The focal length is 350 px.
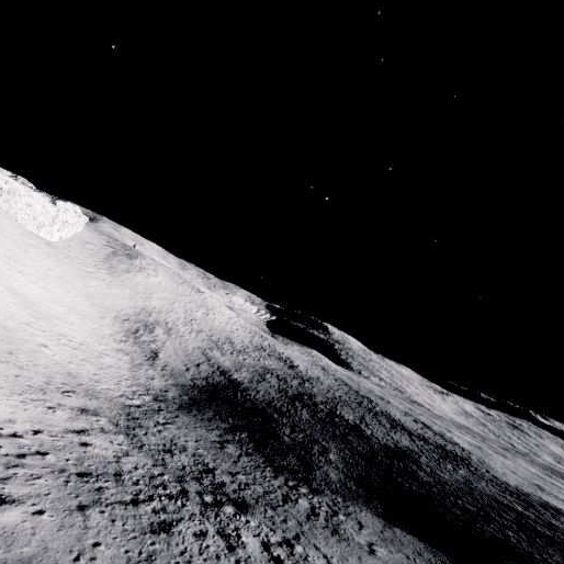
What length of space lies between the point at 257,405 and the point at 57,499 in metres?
45.4

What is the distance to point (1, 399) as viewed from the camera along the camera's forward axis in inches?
794

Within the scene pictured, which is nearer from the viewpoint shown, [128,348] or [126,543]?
[126,543]

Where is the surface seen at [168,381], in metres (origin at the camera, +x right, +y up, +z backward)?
(-17.35, -15.55, -53.94)

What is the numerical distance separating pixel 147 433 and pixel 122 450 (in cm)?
753

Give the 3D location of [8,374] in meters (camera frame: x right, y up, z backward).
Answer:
(-19.21, -6.67, -25.20)

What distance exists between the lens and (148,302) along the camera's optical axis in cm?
7689

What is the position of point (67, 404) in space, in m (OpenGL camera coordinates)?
(-16.01, -9.31, -26.48)

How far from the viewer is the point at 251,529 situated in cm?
1810

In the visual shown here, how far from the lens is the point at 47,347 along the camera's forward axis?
37751mm

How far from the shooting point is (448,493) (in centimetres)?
4076

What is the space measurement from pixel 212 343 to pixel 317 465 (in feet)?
144

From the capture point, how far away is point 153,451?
25127 mm

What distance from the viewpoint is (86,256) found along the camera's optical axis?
74.0 meters

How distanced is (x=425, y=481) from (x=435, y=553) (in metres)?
20.1

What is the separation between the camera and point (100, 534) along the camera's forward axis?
455 inches

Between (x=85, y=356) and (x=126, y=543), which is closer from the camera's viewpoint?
(x=126, y=543)

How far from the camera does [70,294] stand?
57.6 meters

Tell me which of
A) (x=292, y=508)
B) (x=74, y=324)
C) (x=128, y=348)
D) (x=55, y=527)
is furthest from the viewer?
(x=128, y=348)

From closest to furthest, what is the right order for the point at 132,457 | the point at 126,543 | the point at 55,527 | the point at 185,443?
the point at 55,527 → the point at 126,543 → the point at 132,457 → the point at 185,443

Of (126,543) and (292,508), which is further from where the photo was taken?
(292,508)

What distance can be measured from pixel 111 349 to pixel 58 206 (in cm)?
3163

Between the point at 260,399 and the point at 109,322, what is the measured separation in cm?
2901
